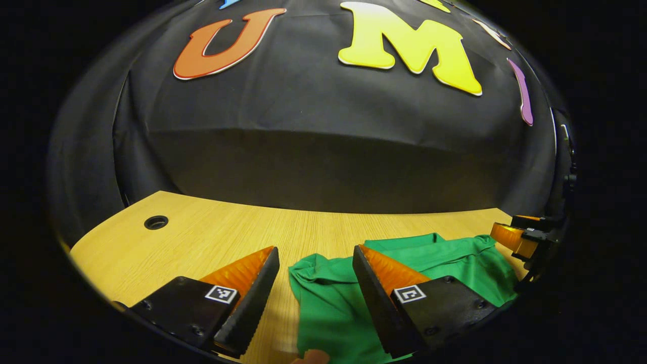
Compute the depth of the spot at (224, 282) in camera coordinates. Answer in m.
0.066 meters
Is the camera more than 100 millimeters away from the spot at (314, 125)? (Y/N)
Y
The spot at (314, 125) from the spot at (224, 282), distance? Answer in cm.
24.6 centimeters
